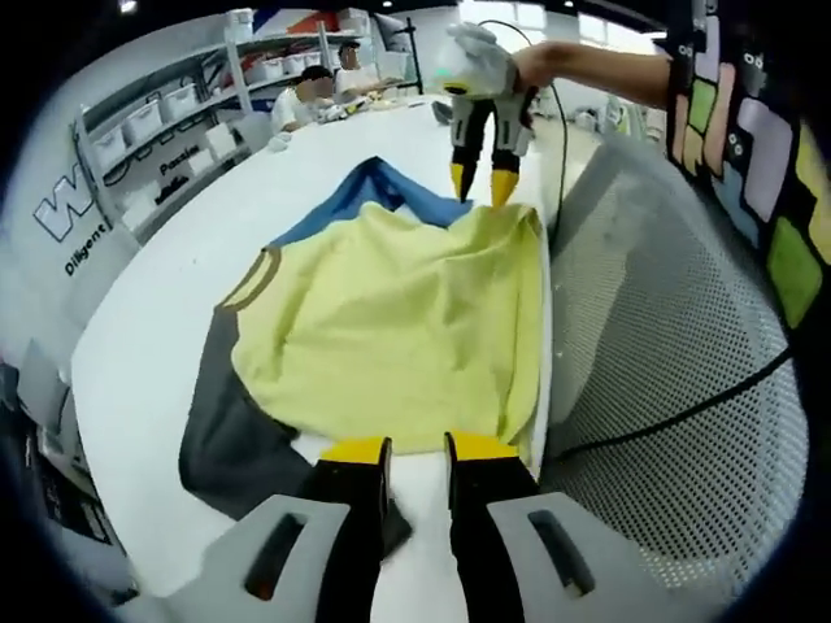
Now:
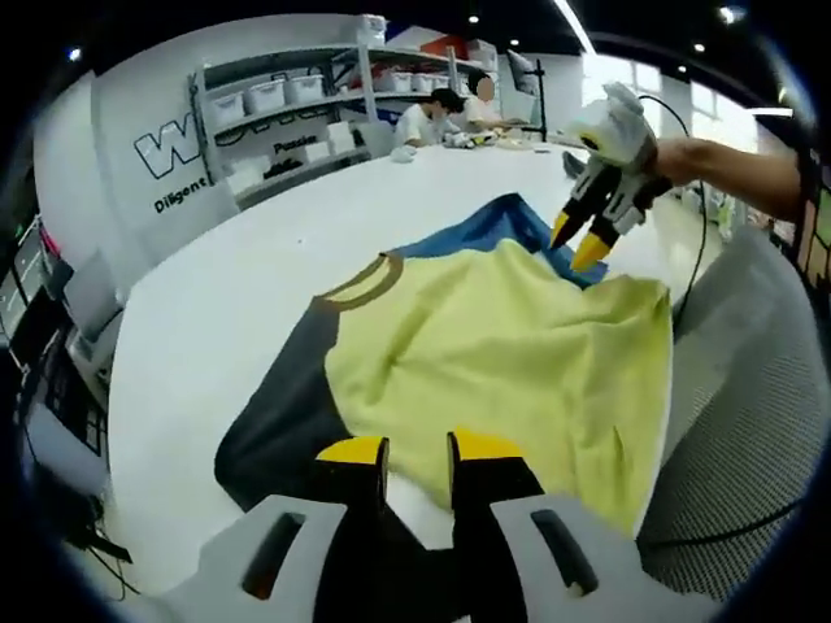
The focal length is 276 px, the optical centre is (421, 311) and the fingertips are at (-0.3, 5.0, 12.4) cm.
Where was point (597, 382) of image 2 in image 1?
[459, 310]
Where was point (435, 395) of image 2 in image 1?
[322, 359]
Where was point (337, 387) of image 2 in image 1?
[245, 375]
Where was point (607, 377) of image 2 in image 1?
[469, 303]
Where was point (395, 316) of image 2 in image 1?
[280, 300]
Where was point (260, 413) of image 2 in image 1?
[199, 422]
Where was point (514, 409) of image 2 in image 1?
[388, 353]
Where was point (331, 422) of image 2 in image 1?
[246, 406]
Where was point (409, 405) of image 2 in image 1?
[303, 374]
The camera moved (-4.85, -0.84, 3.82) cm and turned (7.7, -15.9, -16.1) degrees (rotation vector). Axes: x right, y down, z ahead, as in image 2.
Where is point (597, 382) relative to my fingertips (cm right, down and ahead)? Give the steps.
Same point in image 1: (459, 310)
Lens distortion: too large to triangulate
Depth by eye ≈ 18.1 cm
Right of the camera ≈ 14.0 cm
Down from the camera ≈ 5.6 cm
From the fingertips = (right, down, depth) − fingertips = (14.0, 5.6, 18.1) − (-0.3, 5.0, 12.4) = (14.3, 0.6, 5.7) cm
Between the fingers? no
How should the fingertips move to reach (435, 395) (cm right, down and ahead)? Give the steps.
Same point in image 1: (322, 359)
Lens distortion: too large to triangulate
Depth by eye ≈ 20.7 cm
Right of the camera ≈ 1.1 cm
Down from the camera ≈ 6.5 cm
From the fingertips = (right, down, depth) − fingertips = (1.1, 6.5, 20.7) − (-0.3, 5.0, 12.4) = (1.4, 1.5, 8.3) cm
Between the fingers? no
